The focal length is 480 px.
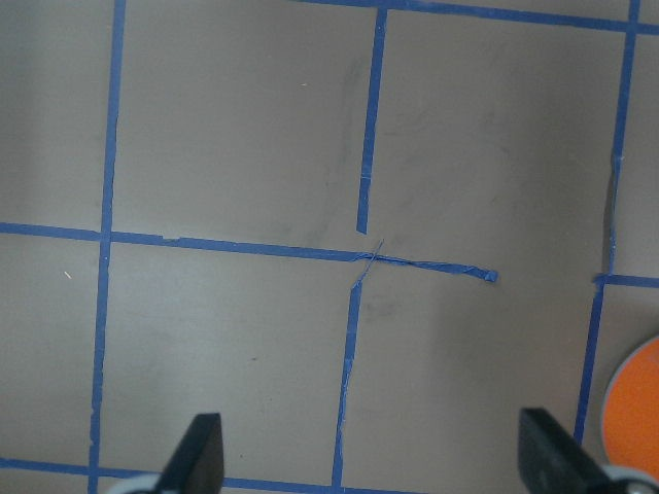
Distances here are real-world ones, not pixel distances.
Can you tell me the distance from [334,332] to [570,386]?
0.241 meters

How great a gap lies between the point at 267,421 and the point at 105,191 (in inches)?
10.70

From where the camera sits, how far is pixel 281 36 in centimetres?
44.3

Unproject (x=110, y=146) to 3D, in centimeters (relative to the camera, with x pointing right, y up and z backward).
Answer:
(-20.8, 9.7, -45.0)

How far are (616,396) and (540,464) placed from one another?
0.410 metres

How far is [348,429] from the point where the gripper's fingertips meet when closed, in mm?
337

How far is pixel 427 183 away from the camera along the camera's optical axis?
45.6cm

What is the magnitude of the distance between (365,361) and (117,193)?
0.287 m

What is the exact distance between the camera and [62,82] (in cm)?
44.5

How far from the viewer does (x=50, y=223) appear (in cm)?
45.6

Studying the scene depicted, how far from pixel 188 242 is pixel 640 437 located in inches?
18.86

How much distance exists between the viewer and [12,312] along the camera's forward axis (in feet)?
1.517

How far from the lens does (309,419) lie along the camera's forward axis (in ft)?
1.553

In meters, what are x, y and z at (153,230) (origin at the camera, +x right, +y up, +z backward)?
(-0.169, 0.018, -0.457)

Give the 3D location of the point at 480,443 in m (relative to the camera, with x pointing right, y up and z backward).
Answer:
(0.149, -0.194, -0.477)

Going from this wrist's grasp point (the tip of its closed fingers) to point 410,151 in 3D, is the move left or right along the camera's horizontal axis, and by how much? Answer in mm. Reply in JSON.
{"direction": "right", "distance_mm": 63}

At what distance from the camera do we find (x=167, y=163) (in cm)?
45.2

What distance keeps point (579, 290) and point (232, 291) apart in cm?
33.7

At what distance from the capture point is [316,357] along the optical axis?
0.468 m

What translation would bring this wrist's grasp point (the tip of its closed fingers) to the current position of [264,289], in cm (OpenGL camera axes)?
(-7.7, 1.8, -30.2)

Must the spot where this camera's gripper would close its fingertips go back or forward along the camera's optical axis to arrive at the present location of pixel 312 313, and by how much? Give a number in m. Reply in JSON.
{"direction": "forward", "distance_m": 0.305}

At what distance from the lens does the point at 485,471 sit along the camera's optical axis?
47.9 cm
